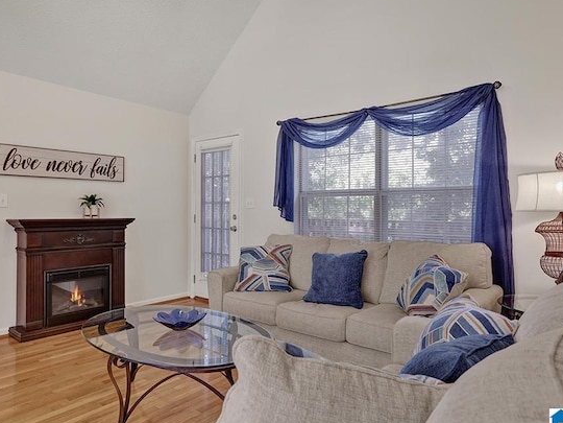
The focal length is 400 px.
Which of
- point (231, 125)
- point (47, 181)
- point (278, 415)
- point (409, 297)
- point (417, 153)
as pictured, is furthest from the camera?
point (231, 125)

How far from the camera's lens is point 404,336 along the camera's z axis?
2.03m

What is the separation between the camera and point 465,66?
3186 mm

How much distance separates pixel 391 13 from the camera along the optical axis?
359 centimetres

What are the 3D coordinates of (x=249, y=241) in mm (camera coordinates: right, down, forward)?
(-368, 353, 4686)

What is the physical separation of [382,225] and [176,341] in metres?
2.26

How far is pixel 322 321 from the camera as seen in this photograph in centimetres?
275

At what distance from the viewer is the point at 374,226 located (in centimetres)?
378

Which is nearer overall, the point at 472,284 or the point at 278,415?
the point at 278,415

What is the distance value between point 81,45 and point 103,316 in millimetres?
2834

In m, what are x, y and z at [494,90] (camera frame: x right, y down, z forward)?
(1.63, -0.92, 3.02)

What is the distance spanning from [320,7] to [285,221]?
7.33 feet

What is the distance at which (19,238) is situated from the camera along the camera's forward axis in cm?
388

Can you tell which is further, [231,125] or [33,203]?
[231,125]

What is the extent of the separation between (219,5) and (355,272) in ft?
10.5

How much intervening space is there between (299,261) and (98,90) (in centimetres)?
297

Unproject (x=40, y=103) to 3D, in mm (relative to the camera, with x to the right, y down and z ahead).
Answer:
(-2413, -1074, 4106)

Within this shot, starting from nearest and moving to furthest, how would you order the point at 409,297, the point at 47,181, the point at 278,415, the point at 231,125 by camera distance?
the point at 278,415 → the point at 409,297 → the point at 47,181 → the point at 231,125

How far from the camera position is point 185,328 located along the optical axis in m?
2.28

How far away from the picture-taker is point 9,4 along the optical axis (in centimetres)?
344

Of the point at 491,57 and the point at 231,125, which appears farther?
the point at 231,125

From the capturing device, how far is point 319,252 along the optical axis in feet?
11.5

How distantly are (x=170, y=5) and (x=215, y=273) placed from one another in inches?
106
